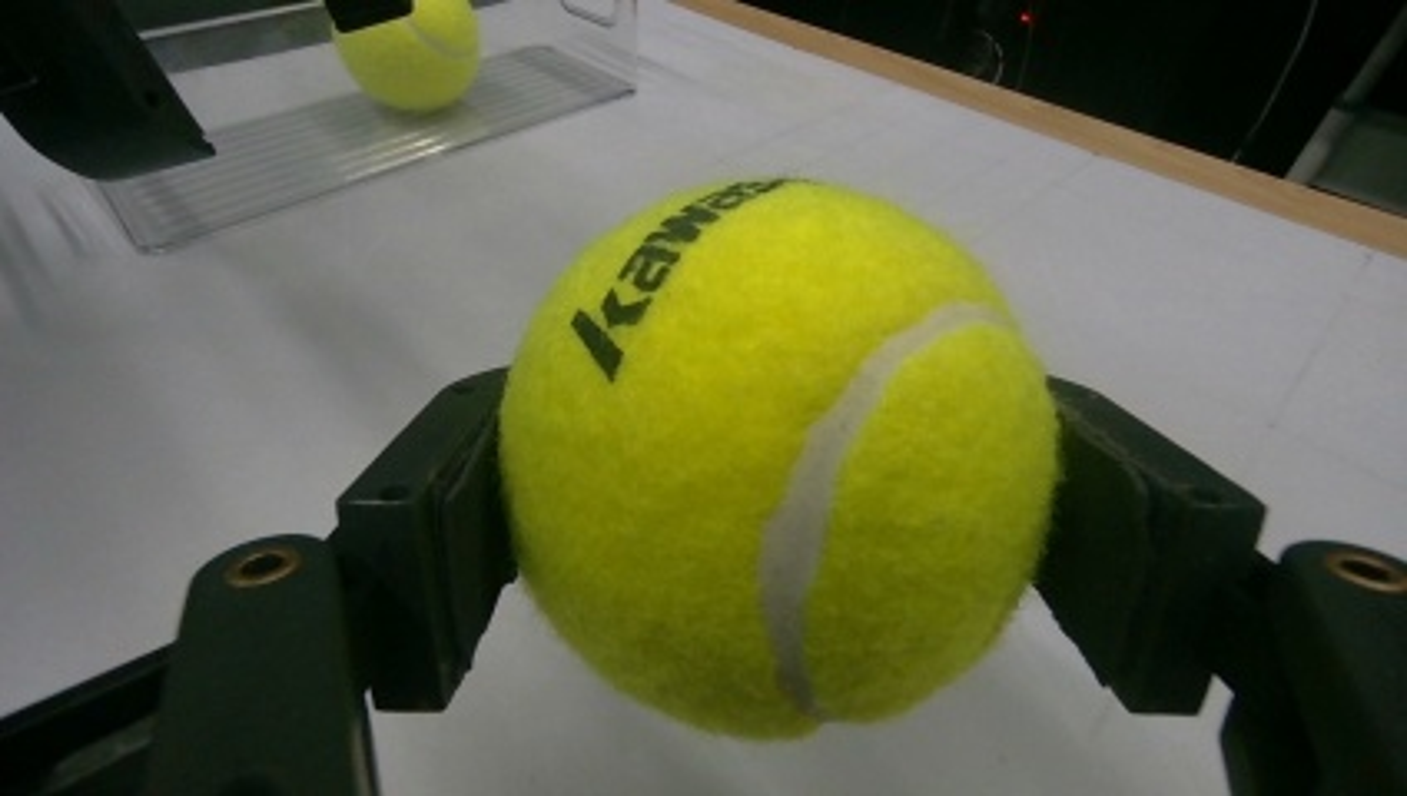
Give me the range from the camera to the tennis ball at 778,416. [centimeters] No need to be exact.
5 centimeters.
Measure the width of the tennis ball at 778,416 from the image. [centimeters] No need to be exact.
5 centimeters.
